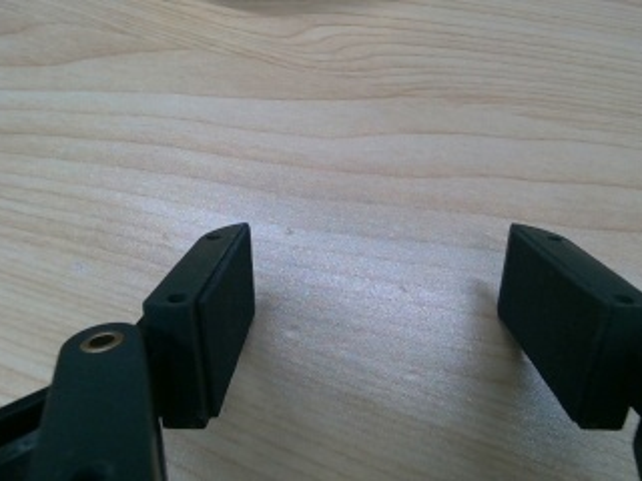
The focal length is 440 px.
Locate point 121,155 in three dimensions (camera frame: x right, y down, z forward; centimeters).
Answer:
(-6.0, -2.6, 13.5)

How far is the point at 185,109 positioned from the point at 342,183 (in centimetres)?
5.8

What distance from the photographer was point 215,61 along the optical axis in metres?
0.153

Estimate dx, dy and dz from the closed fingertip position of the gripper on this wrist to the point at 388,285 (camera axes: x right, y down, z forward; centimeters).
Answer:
(0.3, 0.5, 0.0)

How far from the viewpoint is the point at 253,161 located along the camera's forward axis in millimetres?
132

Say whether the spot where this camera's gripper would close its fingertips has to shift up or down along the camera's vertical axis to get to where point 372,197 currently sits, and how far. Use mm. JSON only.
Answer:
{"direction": "up", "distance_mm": 19}

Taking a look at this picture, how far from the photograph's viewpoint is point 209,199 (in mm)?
126

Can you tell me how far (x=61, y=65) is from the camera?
0.508ft

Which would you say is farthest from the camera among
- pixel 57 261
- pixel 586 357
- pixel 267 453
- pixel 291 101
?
pixel 291 101

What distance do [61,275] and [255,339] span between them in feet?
0.180

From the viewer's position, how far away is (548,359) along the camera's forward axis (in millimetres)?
75

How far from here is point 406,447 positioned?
93 millimetres

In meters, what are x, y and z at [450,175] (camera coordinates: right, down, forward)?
(0.038, -0.019, 0.127)

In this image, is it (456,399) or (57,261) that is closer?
(456,399)

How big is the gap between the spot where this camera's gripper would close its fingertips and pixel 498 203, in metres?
0.042

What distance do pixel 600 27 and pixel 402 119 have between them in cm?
9.0

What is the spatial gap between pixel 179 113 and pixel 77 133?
3.2 centimetres

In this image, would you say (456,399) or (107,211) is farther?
(107,211)

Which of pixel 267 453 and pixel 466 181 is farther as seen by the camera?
pixel 466 181

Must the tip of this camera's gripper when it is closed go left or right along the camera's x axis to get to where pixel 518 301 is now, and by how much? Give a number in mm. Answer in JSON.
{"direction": "right", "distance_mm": 25}

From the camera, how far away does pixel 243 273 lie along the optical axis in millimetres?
88

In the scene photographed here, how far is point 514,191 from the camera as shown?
12.4 centimetres

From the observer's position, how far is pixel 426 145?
0.437 ft

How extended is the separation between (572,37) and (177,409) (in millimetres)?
176

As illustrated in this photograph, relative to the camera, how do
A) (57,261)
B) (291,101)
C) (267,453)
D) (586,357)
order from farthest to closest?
(291,101) > (57,261) > (267,453) > (586,357)

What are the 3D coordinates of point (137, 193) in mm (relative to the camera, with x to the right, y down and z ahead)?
(-52, -14, 128)
